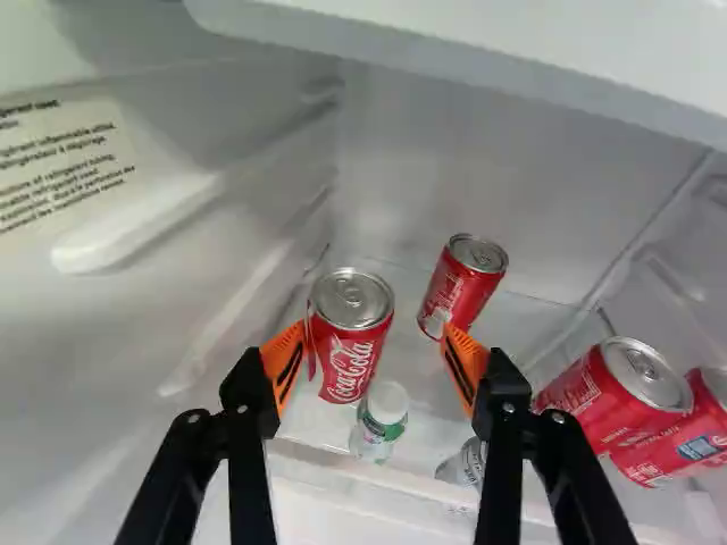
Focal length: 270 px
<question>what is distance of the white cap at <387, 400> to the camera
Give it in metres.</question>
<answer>The depth is 0.267 metres.</answer>
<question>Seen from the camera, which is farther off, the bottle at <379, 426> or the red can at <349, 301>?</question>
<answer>I'd go with the bottle.</answer>
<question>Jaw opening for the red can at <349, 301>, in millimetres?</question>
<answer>Close to 48 millimetres.</answer>
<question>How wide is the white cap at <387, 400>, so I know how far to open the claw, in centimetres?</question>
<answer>Best guess: 4.0 centimetres.</answer>
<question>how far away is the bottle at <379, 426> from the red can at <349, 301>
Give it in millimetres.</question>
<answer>Just about 160 millimetres.</answer>
